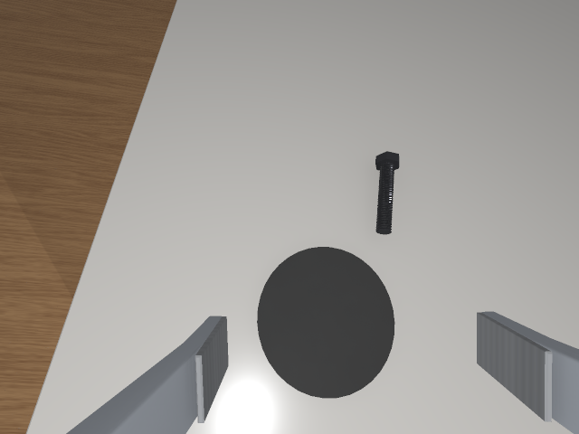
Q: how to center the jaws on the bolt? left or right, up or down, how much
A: 5.0 cm to the right and 7.3 cm up
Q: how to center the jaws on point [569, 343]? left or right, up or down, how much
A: 18.8 cm to the right and 4.6 cm down
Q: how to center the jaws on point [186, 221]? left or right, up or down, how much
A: 10.9 cm to the left and 4.8 cm up
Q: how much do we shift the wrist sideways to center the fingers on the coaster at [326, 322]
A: 0.3 cm to the left
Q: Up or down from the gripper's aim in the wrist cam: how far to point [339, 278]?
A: 0.6 cm up
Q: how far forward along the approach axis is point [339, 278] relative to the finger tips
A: 7.4 cm
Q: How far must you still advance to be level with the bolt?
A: 9.4 cm
